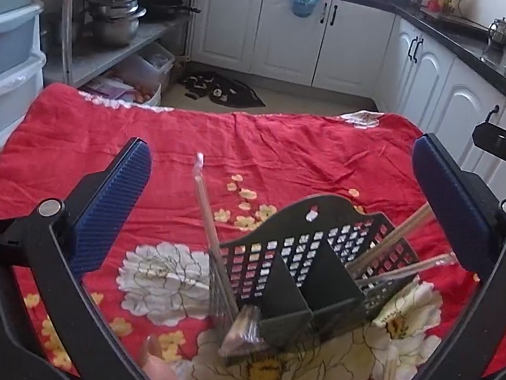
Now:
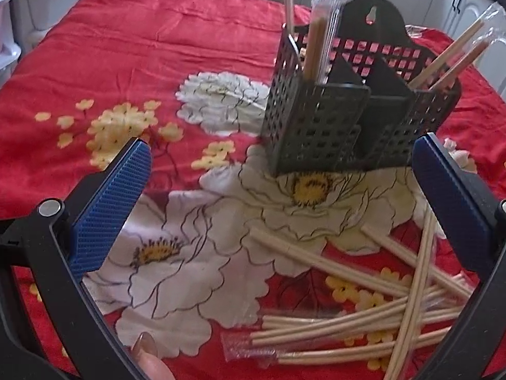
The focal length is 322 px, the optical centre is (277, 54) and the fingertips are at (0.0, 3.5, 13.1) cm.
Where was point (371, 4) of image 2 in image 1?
[310, 205]
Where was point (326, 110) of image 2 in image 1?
[266, 335]
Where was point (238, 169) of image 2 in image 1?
[190, 368]
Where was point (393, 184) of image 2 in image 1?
[350, 348]
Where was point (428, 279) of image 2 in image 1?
out of view
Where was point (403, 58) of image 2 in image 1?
[353, 232]
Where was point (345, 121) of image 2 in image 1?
[289, 330]
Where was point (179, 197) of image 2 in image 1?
out of view
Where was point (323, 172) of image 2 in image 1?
[276, 354]
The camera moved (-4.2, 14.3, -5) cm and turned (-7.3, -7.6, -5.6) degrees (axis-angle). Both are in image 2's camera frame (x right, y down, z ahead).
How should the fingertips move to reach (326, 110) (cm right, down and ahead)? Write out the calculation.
Match in image 1: (266, 335)
Lens distortion: too large to triangulate
Depth ≈ 25.5 cm
Right of the camera = (x − centre x) × depth ÷ focal length = (326 − 277) × 25.5 ÷ 322 = 3.9 cm
Down from the camera = (y − centre y) × depth ÷ focal length = (110 − 54) × 25.5 ÷ 322 = 4.4 cm
From the fingertips = (right, down, depth) − fingertips = (3.9, 4.4, 25.5) − (0.0, 3.5, 13.1) = (3.9, 0.9, 12.4) cm
Is that point where the fingertips would close? no
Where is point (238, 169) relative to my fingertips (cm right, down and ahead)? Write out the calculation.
Match in image 1: (190, 368)
Lens distortion: too large to triangulate
Depth ≈ 25.9 cm
Right of the camera ≈ -3.3 cm
Down from the camera ≈ 9.7 cm
From the fingertips = (right, down, depth) − fingertips = (-3.3, 9.7, 25.9) − (0.0, 3.5, 13.1) = (-3.3, 6.2, 12.8) cm
Is that point where the fingertips would close? no
